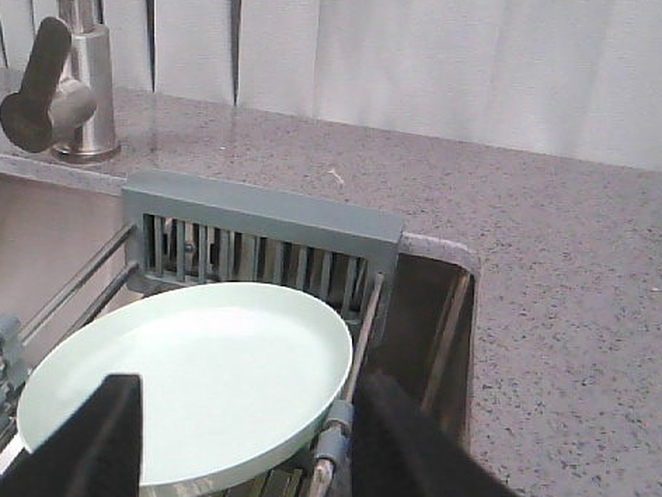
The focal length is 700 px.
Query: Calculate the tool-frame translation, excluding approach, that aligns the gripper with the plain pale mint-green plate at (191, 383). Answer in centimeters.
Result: left by 3.0 centimeters, down by 14.5 centimeters
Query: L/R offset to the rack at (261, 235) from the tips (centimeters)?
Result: right by 1.2 centimeters
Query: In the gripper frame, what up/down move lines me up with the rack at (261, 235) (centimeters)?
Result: down by 8.8 centimeters
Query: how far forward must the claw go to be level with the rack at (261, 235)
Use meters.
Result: 0.331 meters
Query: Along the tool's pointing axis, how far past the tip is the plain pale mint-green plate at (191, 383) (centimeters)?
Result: 24.2 centimeters
